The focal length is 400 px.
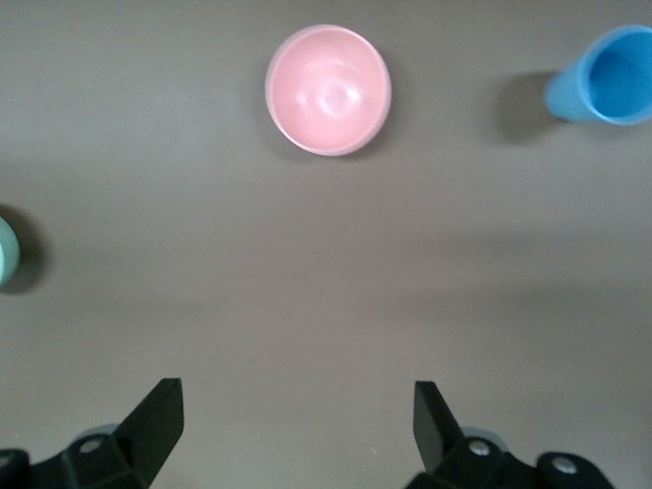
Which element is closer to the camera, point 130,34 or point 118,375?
point 130,34

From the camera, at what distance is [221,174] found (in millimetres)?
517

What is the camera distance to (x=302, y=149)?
503 mm

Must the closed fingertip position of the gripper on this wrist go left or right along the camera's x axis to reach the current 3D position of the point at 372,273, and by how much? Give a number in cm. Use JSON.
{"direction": "right", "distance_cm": 6.9}

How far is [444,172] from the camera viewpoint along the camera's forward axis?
19.46 inches

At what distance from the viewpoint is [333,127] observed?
48.1cm

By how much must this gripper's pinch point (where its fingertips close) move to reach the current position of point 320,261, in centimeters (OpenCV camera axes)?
(0.0, -3.9, 36.7)

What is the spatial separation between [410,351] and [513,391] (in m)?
0.157

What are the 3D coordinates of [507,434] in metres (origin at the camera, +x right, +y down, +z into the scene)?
(0.259, 0.272, 0.564)

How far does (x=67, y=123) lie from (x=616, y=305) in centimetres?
76.4

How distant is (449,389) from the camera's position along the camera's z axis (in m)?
0.556

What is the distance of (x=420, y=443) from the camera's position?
13.9cm

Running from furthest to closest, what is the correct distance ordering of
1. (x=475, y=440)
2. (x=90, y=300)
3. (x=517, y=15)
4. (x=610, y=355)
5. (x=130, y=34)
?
(x=90, y=300) → (x=610, y=355) → (x=130, y=34) → (x=517, y=15) → (x=475, y=440)

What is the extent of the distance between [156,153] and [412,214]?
34.5 centimetres

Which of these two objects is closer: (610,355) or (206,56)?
(206,56)

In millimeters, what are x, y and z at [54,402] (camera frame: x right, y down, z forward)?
(-432, 247, 615)

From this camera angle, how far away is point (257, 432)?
1.959 feet

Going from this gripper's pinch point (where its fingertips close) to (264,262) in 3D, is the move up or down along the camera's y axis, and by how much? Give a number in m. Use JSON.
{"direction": "up", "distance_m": 0.038}

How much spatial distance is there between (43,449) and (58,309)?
0.253 m

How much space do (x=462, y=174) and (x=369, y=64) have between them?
0.574 feet

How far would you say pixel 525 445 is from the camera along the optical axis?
56.6 cm

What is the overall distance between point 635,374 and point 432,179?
385 millimetres

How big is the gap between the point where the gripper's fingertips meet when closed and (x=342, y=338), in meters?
0.396

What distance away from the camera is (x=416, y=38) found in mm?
464

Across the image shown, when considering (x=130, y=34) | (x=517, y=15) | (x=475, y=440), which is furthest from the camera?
(x=130, y=34)

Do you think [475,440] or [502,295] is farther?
[502,295]

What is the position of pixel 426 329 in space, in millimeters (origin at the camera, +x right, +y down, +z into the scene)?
(134, 114, 540)
